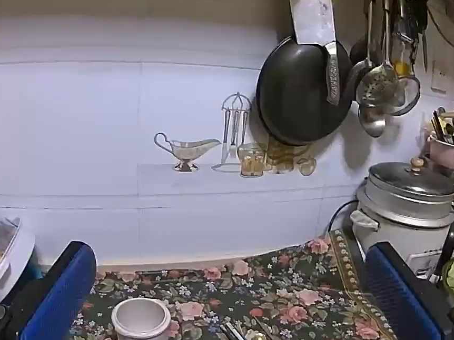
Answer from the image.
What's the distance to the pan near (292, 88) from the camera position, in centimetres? It's 59.0 cm away.
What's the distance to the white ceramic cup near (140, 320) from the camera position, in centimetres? It's 47.0 cm away.
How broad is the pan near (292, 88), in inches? The pan near (292, 88): about 5.9 in.
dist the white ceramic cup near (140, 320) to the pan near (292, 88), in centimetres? approx 49.4 cm
